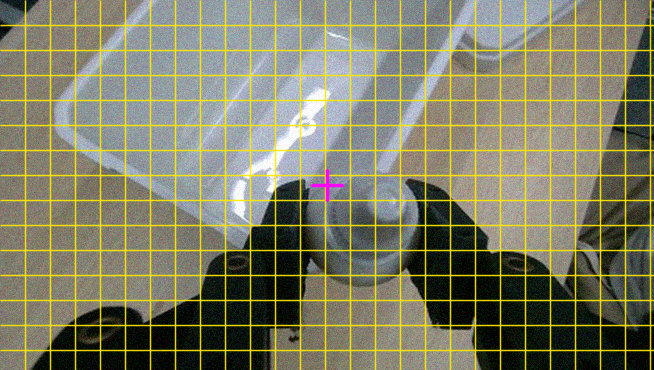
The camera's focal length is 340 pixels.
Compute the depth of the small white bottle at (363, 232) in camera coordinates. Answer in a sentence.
I'd say 7.9 centimetres.
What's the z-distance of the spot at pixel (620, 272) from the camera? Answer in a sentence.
I'd estimate 35.4 centimetres.
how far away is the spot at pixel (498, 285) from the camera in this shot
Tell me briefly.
Roughly 6.4 centimetres from the viewpoint.
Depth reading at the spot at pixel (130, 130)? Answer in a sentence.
It's roughly 23.8 centimetres from the lens.
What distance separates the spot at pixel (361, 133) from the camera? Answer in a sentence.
Its depth is about 31.4 centimetres.
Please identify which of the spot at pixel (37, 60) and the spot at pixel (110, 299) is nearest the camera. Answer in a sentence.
The nearer one is the spot at pixel (110, 299).
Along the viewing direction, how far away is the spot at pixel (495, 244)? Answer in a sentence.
It's roughly 28.4 centimetres from the lens.
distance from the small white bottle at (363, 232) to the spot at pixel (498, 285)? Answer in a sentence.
That's roughly 3.0 centimetres.
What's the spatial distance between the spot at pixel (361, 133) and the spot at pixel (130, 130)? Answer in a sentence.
They're about 18.9 centimetres apart.
